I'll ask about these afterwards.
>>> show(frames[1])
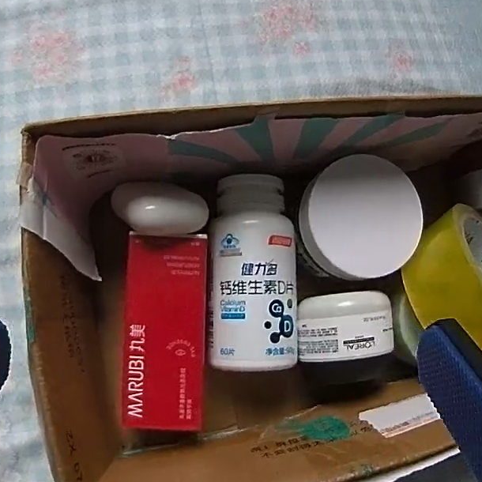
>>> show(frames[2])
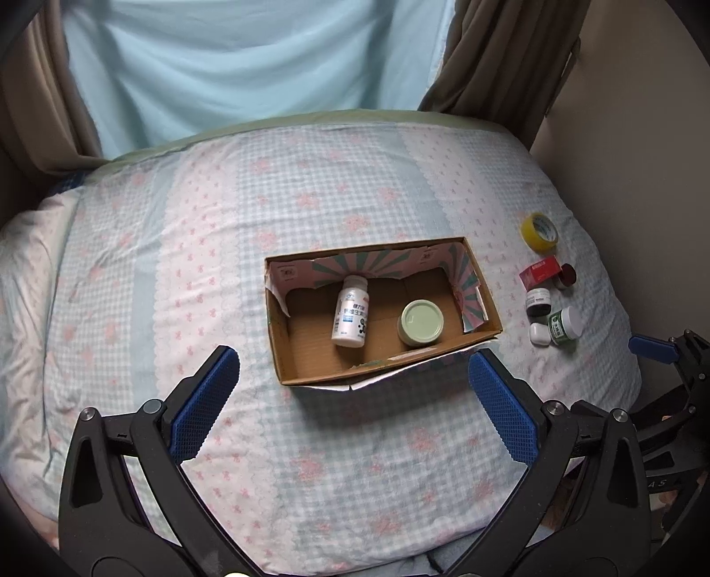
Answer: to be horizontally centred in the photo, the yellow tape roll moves left.
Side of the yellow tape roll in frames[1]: right.
